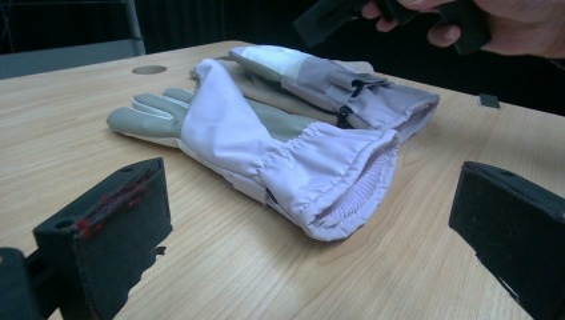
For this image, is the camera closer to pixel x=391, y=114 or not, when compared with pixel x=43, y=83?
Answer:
Yep
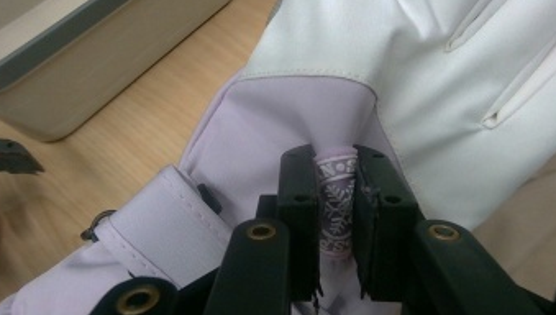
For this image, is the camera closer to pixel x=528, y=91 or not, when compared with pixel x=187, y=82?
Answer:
Yep
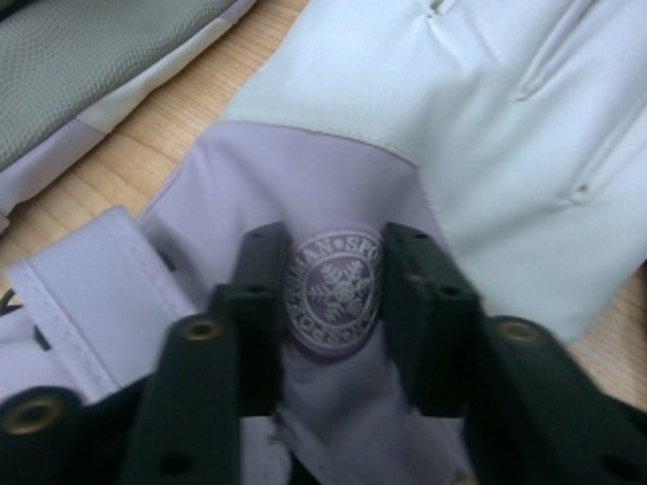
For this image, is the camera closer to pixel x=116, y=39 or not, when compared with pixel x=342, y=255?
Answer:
Nope
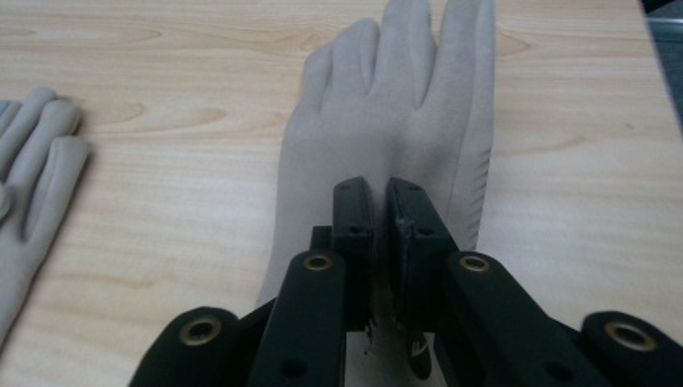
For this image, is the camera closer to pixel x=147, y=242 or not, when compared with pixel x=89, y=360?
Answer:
Nope
